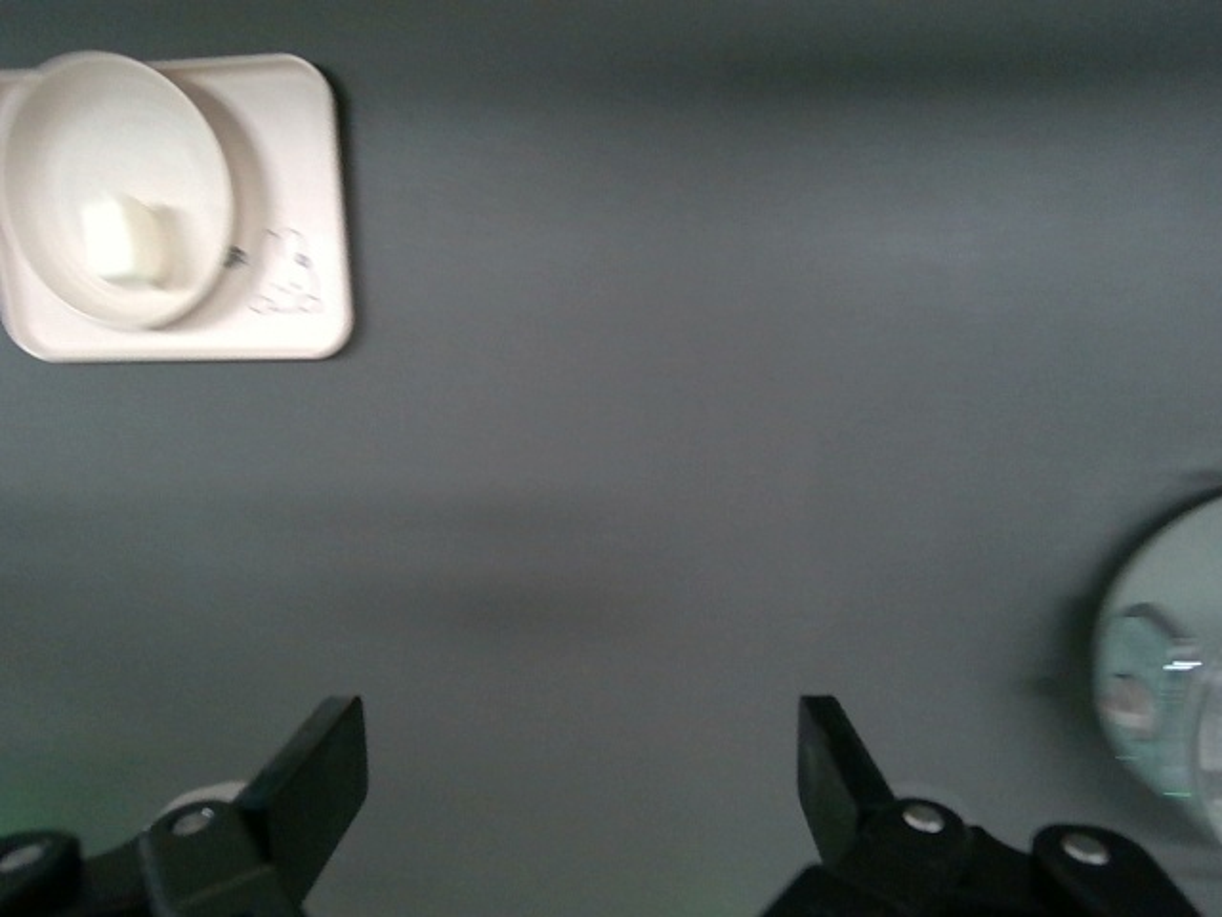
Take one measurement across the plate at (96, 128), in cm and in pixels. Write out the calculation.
Physical size: about 20.1 cm
Edges: (117, 56), (117, 325)
Size in the image = 325 - 56 = 269 px
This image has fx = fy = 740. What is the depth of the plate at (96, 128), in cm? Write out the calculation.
Depth = focal length * physical size / size in the image = 740 * 20.1 / 269 = 55.3 cm
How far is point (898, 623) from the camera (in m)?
0.565
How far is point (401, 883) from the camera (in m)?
0.676
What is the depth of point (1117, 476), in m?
0.521
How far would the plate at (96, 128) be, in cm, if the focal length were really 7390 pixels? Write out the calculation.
Depth = focal length * physical size / size in the image = 7390 * 20.1 / 269 = 552.2 cm
